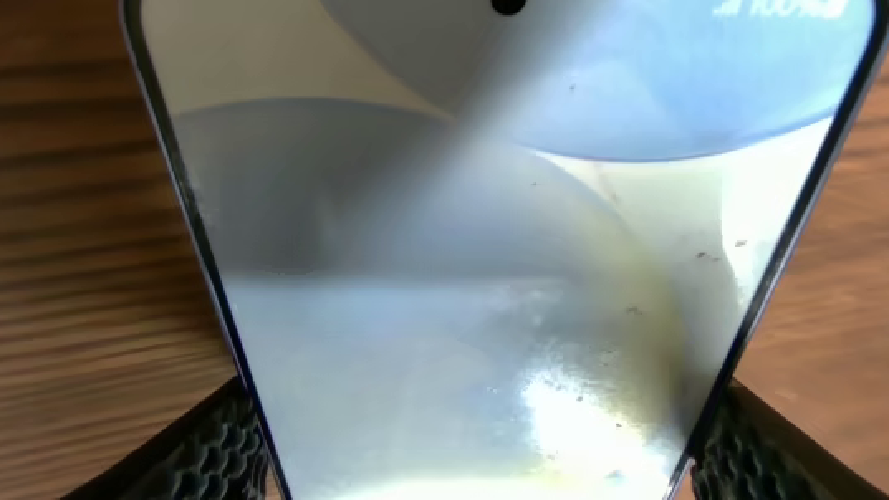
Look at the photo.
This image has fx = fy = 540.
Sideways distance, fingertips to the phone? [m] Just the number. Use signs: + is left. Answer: -0.006
